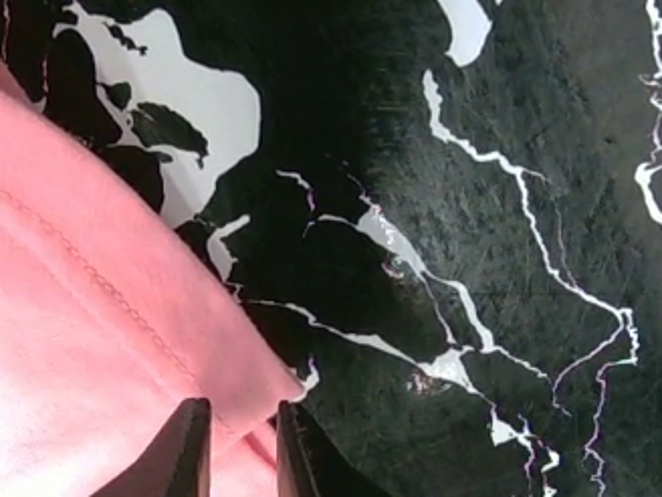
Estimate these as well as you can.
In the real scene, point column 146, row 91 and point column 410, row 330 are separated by 7 centimetres, point to point.
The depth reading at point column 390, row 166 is 15 centimetres.
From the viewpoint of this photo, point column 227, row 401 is 15 centimetres away.
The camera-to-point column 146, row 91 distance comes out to 14 centimetres.
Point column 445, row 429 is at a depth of 17 centimetres.
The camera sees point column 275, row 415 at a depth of 16 centimetres.
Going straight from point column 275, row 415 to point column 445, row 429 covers 4 centimetres.
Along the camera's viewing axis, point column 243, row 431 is 16 centimetres out.
